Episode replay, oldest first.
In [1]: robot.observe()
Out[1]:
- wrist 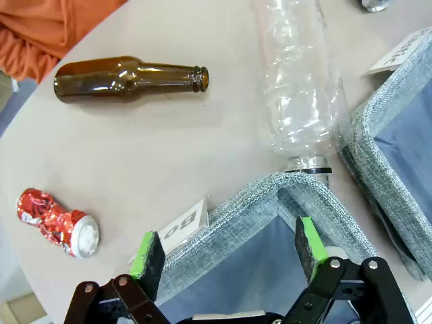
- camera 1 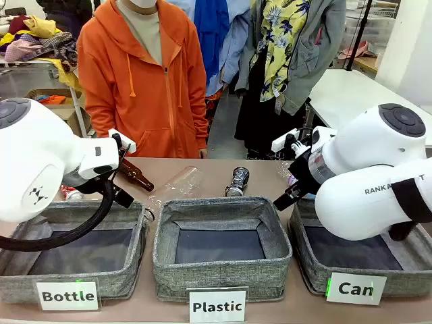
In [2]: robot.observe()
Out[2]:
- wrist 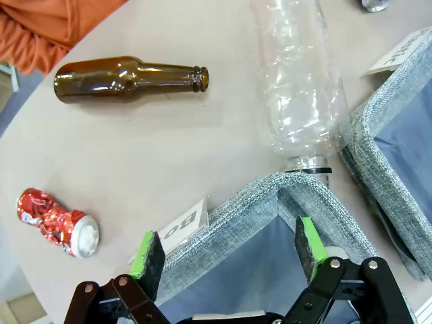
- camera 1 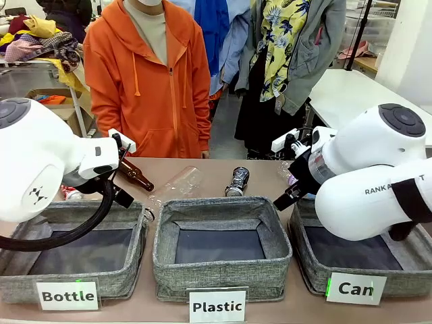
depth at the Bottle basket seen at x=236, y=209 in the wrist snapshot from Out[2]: 18 cm
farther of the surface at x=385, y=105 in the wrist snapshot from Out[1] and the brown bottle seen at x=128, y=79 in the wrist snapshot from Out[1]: the brown bottle seen at x=128, y=79 in the wrist snapshot from Out[1]
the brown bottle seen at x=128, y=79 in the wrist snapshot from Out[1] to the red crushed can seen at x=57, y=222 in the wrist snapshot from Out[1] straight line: 18 cm
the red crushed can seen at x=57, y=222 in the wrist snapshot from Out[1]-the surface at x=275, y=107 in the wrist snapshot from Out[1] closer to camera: the surface at x=275, y=107 in the wrist snapshot from Out[1]
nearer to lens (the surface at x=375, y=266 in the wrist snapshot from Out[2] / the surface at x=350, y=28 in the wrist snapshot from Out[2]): the surface at x=375, y=266 in the wrist snapshot from Out[2]
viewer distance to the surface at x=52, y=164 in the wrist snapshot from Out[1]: 29 cm
